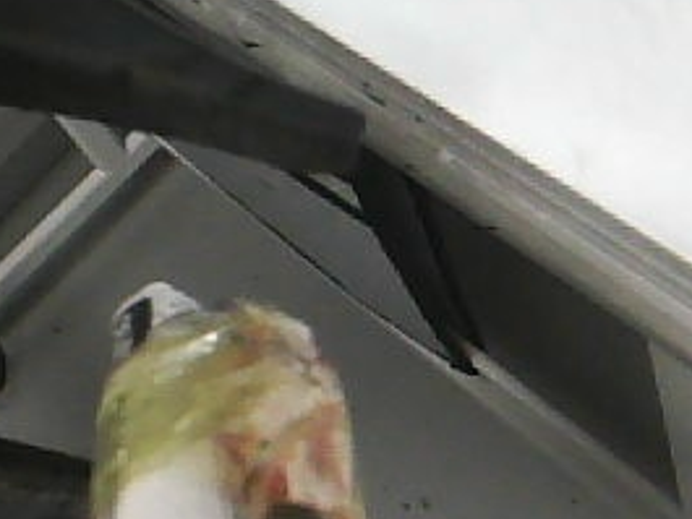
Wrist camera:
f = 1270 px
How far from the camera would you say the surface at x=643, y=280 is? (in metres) 0.293
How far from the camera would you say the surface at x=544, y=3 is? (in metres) 0.293
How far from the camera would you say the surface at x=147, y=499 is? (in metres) 0.109
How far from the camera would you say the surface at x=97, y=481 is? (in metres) 0.121
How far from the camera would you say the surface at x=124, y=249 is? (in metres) 1.429
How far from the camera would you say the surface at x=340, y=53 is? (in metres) 0.341
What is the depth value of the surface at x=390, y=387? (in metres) 1.257
